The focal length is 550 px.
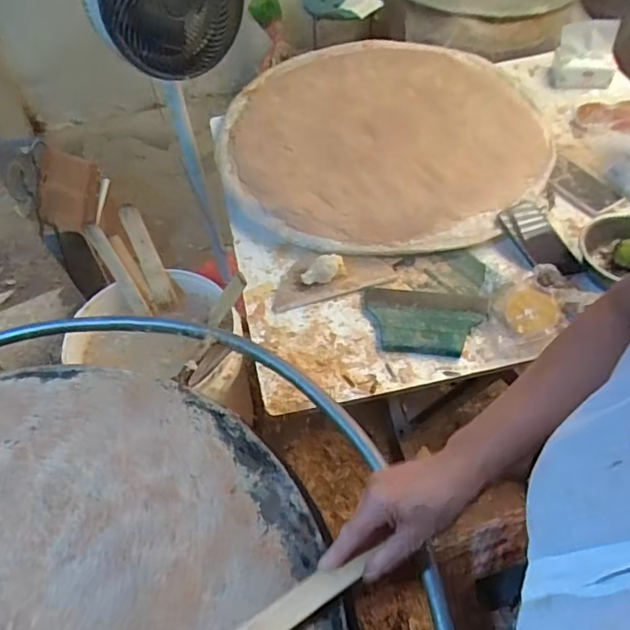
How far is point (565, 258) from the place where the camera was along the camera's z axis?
0.960m

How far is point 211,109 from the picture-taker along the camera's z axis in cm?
255.6

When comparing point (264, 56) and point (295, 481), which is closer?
point (295, 481)

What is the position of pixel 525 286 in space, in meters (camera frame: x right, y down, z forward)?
(0.323, -0.043, 0.850)

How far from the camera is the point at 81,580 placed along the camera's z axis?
50.7 centimetres

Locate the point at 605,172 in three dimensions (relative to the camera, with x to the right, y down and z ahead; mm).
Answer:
(549, -270, 1049)

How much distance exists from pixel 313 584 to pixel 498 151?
2.956ft

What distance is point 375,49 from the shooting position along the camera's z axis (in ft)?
4.368

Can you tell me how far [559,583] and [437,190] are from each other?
32.52 inches

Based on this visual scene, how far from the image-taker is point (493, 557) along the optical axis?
670 millimetres

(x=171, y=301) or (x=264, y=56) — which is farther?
(x=264, y=56)

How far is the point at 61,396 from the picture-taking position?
2.073 ft

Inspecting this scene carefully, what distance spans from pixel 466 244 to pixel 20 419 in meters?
0.735

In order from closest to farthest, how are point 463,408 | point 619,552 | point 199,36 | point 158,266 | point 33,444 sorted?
point 619,552, point 33,444, point 158,266, point 199,36, point 463,408

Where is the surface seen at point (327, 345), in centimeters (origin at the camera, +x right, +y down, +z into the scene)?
(2.0, 4.8, 88.6)

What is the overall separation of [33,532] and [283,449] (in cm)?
75.5

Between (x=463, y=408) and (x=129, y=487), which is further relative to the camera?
(x=463, y=408)

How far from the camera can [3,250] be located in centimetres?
94.9

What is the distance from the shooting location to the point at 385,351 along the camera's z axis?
0.867m

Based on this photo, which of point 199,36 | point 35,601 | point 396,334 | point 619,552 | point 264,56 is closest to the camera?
point 619,552

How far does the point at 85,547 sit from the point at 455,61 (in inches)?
48.71

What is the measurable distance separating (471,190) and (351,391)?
46.3cm

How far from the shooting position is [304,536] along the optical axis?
522 mm
